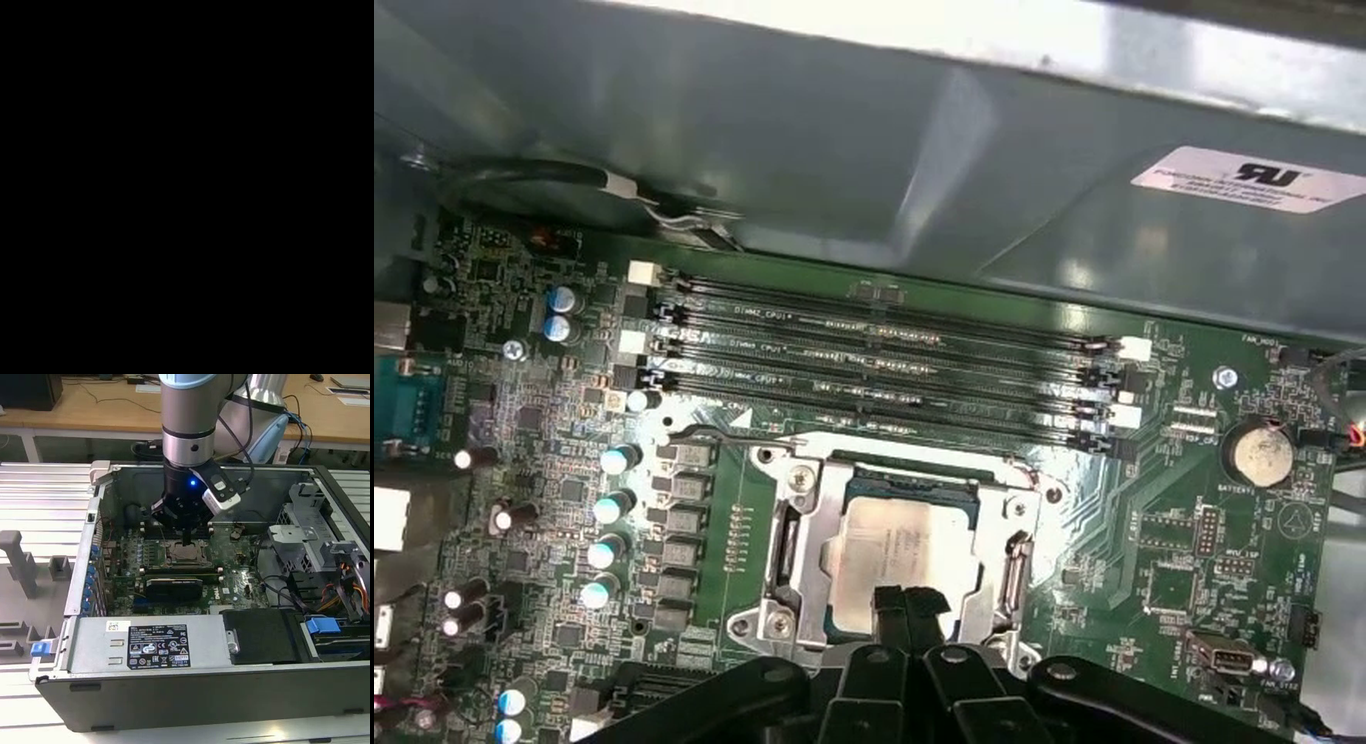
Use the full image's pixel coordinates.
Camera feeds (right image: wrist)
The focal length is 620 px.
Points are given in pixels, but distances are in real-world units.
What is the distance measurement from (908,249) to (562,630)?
15.9 centimetres

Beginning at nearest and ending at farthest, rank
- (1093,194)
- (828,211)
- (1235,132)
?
(1235,132) < (1093,194) < (828,211)

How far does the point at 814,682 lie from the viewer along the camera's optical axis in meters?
0.109

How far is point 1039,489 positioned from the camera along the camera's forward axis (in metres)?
0.198

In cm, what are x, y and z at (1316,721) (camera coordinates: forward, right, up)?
(19.2, 14.2, -10.8)

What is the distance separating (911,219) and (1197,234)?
0.059m

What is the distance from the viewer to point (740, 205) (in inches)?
6.26

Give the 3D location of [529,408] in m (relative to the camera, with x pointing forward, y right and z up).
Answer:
(0.191, -0.105, -0.009)

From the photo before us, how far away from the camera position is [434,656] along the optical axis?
189 millimetres

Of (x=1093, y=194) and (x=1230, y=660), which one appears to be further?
(x=1230, y=660)

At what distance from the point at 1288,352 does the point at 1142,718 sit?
16.0cm

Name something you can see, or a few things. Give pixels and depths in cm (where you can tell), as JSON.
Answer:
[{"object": "cpu cover", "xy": [796, 543], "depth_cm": 19.1}, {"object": "thin wire lever", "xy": [706, 430]}]

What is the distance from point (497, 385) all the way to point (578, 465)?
0.117ft

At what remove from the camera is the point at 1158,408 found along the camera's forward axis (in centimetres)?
20.2

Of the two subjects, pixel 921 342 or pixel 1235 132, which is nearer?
pixel 1235 132

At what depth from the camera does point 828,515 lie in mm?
190

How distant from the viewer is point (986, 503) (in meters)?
0.193

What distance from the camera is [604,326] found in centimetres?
19.2
